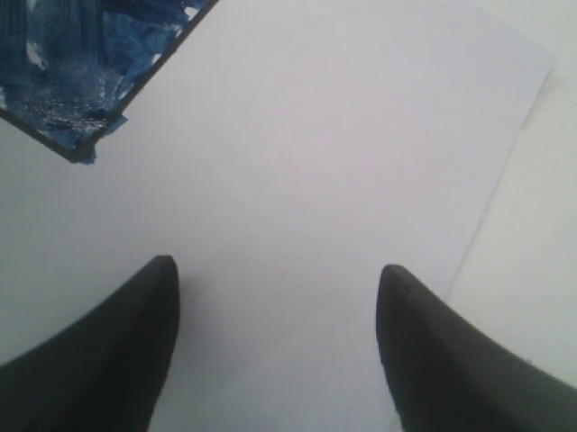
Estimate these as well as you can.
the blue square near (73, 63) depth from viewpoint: 14.6 centimeters.
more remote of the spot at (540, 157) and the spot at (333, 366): The spot at (540, 157).
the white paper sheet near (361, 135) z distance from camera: 15.5 centimeters.
